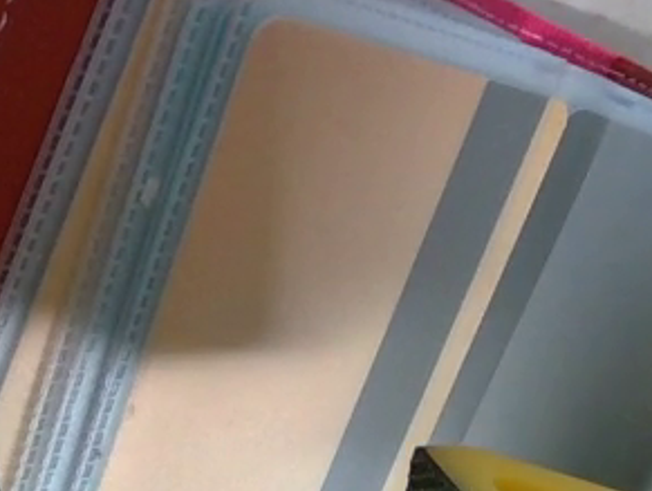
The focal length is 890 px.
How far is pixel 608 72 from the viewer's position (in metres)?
0.149

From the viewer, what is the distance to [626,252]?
148 millimetres

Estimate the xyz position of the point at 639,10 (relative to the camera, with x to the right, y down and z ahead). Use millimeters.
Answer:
(52, -39, 152)

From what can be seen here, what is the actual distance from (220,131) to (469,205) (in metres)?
0.042

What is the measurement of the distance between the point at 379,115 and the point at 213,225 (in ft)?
0.075

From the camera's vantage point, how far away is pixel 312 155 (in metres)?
0.095

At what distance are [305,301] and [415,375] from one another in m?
0.028

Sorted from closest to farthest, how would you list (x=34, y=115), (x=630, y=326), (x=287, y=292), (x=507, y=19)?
(x=34, y=115) < (x=287, y=292) < (x=507, y=19) < (x=630, y=326)

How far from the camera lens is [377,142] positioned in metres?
0.101

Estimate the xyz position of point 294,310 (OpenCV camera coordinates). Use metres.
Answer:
(-0.004, 0.007, 0.104)

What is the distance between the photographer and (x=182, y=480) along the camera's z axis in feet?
0.345

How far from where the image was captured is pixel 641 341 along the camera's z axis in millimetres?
161

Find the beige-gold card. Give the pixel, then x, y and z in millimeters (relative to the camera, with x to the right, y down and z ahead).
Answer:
(278, 332), at (-6, 10, 104)

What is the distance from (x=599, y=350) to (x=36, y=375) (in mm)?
100

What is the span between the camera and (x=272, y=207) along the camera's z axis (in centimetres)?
9.5

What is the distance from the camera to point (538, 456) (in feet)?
0.516

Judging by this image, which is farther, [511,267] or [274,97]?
[511,267]

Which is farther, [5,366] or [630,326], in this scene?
[630,326]
